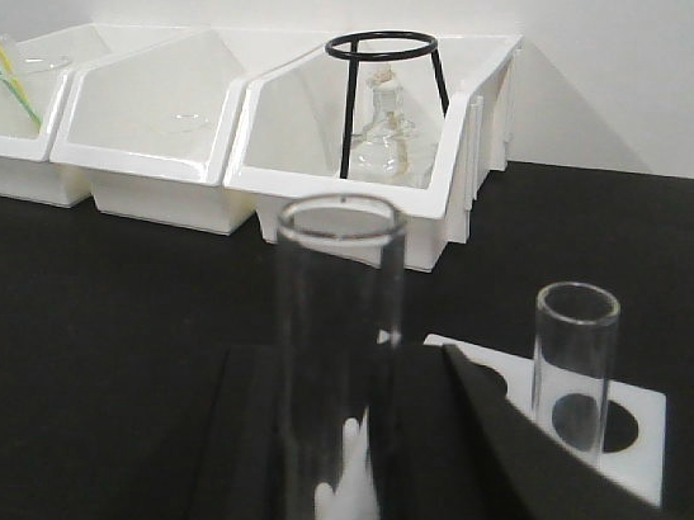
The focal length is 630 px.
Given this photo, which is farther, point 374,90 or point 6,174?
point 6,174

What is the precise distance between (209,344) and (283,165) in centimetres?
16.5

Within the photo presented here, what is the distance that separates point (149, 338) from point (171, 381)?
0.142 ft

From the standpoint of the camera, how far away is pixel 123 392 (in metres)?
0.327

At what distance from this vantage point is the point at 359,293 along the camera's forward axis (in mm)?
95

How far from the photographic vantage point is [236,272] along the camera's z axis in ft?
1.381

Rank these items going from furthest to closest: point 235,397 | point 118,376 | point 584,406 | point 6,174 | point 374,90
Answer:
point 6,174 → point 374,90 → point 118,376 → point 584,406 → point 235,397

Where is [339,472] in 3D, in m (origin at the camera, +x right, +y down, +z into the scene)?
(-0.001, 0.033, 0.102)

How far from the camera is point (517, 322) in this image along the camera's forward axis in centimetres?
36.8

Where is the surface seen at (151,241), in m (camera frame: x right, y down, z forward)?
(-0.145, -0.014, 0.465)

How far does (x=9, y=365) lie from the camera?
0.350m

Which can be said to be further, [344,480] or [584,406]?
[584,406]

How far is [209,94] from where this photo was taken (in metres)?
0.617

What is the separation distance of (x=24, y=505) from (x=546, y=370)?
9.29 inches

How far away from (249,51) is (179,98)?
0.092 meters

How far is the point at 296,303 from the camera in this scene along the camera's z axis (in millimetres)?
94

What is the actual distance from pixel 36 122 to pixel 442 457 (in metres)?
0.612

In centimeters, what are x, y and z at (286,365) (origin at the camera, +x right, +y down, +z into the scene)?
(-0.9, 1.6, 9.7)

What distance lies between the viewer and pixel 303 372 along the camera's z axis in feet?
0.315

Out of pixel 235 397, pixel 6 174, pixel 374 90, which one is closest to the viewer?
pixel 235 397

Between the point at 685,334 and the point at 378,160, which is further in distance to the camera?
the point at 378,160

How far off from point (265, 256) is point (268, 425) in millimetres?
353

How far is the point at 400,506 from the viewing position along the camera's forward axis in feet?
0.264
